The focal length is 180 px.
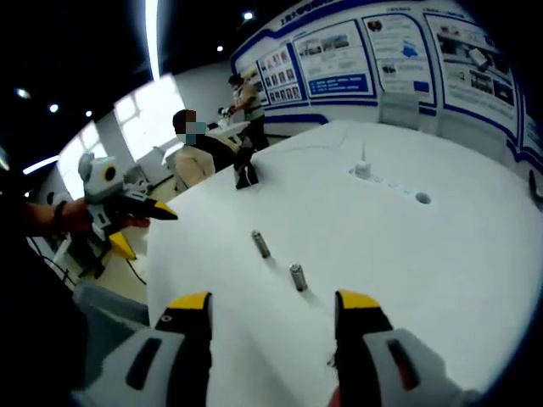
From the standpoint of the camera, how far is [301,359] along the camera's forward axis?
0.505ft

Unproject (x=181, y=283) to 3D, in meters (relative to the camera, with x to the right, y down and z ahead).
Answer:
(-0.182, 0.144, 0.293)

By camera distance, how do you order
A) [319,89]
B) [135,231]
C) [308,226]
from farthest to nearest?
[135,231] > [319,89] > [308,226]

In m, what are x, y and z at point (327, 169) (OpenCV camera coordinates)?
(0.152, -0.118, 0.490)

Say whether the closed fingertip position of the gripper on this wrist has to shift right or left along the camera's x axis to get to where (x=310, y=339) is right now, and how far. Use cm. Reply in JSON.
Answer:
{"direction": "right", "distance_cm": 4.0}

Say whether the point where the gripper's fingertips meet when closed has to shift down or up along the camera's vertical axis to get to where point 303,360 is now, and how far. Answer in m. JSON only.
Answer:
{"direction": "down", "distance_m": 0.115}

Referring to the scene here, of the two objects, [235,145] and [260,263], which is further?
[235,145]

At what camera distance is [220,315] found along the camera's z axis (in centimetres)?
22.7

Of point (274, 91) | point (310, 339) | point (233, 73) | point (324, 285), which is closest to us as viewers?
point (310, 339)

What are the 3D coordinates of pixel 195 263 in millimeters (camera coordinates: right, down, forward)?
(-163, 110, 331)

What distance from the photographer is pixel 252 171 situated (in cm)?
59.7

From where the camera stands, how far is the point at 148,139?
3.19 m

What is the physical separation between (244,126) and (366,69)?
5.388ft

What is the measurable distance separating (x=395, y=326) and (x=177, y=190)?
3510 mm

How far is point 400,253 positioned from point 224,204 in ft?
1.43

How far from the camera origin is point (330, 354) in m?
0.15

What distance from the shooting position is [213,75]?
3.37 m

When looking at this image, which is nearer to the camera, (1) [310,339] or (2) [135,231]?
(1) [310,339]

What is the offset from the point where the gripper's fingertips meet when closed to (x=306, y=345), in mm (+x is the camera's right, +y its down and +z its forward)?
(35, 102, 42)

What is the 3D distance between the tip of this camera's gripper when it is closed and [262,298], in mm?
133

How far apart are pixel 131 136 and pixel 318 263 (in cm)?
467.1

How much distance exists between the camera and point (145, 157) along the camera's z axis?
3312 mm

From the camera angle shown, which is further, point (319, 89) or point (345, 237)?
point (319, 89)

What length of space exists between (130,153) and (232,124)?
9.672ft

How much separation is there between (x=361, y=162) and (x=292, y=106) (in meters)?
2.97

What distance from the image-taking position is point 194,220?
0.47 metres

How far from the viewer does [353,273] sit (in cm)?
22.9
